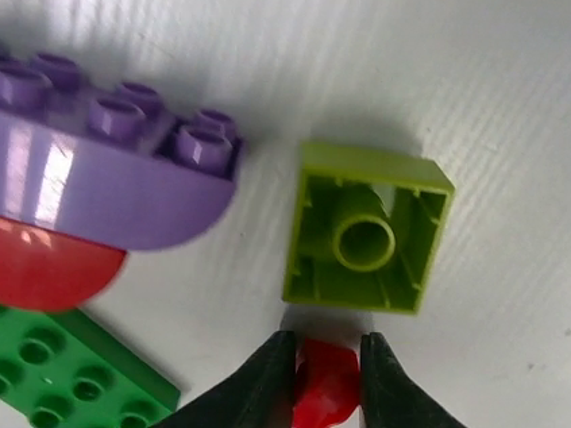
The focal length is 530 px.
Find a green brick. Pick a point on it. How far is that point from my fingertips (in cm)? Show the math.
Where the fingertips would meet: pixel (323, 345), depth: about 14.9 cm
Green brick: pixel (370, 209), depth: about 11.0 cm
Ahead = object depth - fingertip depth = 11.0 - 14.9 = -3.9 cm
Right of the fingertips: about 1.1 cm
Down from the fingertips: about -3.2 cm
Straight-line distance = sqrt(ahead^2 + right^2 + down^2) = sqrt((-3.9)^2 + 1.1^2 + (-3.2)^2) = 5.2 cm
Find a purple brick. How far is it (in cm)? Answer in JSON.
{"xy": [29, 145], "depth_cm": 8.6}
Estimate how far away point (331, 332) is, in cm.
14.9
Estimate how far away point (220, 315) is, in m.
0.143
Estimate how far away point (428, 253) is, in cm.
11.4
